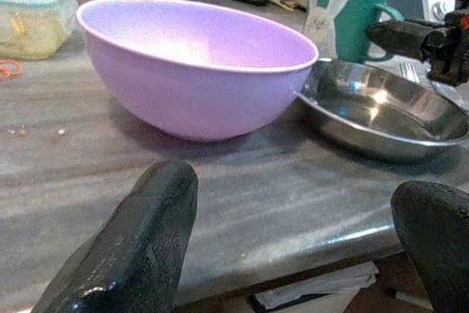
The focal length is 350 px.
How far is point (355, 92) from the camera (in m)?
0.321
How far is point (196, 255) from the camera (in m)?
0.150
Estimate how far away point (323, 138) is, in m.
0.257
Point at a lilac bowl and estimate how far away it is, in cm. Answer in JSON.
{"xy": [191, 66], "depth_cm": 16.1}
